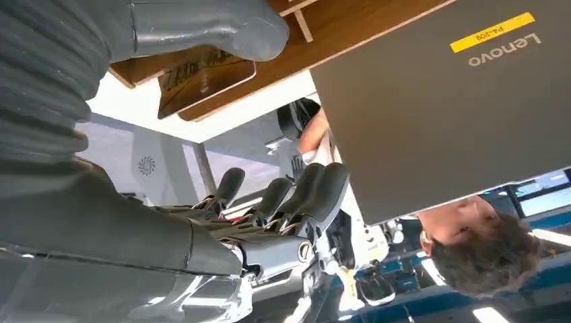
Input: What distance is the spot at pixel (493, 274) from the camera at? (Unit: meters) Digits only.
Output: 0.533
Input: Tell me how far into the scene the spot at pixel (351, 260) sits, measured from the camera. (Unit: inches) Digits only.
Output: 74.1
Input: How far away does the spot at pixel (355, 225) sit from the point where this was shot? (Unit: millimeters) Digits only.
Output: 1903
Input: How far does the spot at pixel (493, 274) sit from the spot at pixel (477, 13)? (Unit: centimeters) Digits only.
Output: 47.3
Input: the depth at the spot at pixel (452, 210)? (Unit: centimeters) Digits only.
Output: 59.4
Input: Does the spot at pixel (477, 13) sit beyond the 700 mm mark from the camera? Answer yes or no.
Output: No
